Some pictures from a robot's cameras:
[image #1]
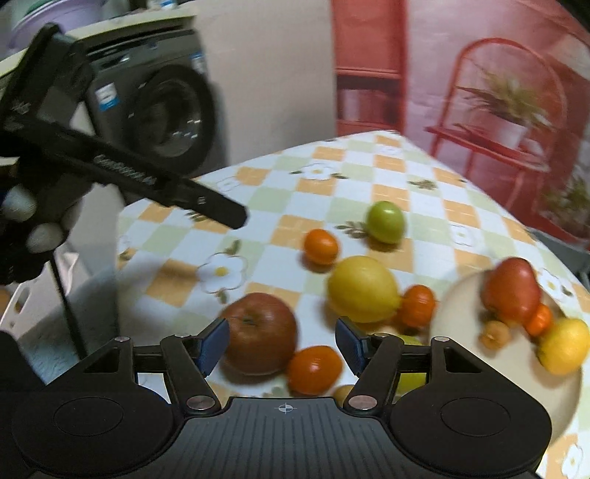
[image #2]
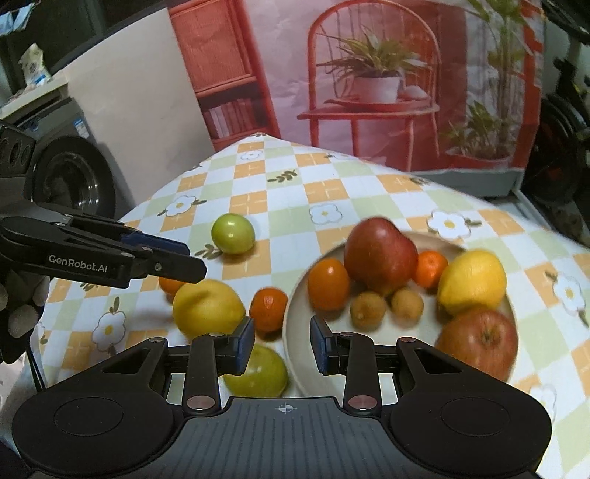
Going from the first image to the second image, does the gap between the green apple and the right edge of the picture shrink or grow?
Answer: Grow.
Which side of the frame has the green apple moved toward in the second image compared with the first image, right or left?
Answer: Left.
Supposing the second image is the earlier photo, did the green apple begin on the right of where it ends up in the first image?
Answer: No.
